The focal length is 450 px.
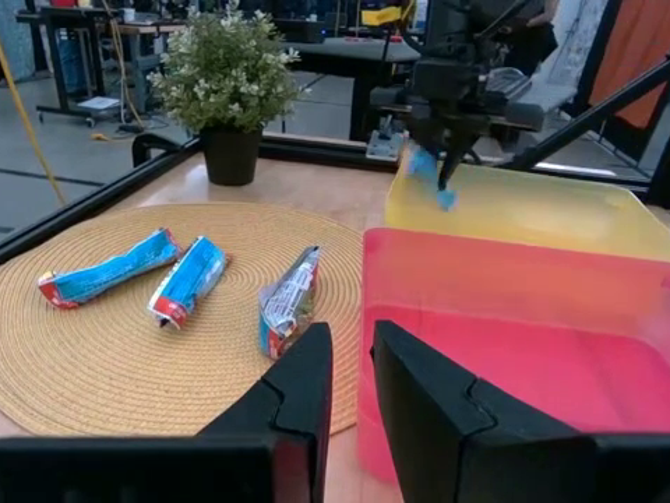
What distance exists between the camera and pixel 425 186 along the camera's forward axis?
0.503m

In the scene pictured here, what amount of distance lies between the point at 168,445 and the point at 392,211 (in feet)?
1.491

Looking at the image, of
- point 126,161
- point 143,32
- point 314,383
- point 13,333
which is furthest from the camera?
point 143,32

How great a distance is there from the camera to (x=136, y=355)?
301 mm

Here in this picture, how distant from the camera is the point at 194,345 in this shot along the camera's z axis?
31.6 centimetres

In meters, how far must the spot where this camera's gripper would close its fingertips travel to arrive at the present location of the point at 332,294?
0.286

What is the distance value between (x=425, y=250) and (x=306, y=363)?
0.970 ft

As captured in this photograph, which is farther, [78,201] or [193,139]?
[193,139]

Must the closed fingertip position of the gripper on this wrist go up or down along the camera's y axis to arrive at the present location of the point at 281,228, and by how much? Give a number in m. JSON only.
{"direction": "up", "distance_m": 0.046}

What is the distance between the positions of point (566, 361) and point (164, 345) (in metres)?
0.297

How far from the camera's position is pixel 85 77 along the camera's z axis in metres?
3.628

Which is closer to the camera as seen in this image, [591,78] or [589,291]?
[589,291]

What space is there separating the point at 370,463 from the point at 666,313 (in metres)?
0.269

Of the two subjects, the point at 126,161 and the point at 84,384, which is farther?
the point at 126,161

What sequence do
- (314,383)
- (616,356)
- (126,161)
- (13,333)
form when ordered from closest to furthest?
(314,383) → (13,333) → (616,356) → (126,161)

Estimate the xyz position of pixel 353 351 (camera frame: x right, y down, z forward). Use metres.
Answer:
(0.013, 0.073, 0.331)

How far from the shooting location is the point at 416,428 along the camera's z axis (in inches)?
3.06

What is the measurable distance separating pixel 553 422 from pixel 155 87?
57.0cm

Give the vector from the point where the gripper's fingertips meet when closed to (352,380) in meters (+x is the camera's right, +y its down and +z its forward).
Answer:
(0.008, 0.066, 0.194)

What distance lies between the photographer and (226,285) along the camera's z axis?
0.391 meters

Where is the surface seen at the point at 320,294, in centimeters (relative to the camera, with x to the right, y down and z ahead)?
(-1.4, 3.7, 39.3)

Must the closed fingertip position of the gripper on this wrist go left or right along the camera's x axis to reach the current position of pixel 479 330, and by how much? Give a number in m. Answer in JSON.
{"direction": "right", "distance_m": 0.113}

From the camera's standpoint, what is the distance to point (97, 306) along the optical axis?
1.125 feet

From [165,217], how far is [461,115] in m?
0.334

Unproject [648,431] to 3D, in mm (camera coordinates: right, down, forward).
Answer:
(197, 113, 294)

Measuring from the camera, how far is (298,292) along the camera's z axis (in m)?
0.340

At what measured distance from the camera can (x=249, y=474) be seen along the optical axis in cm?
3.5
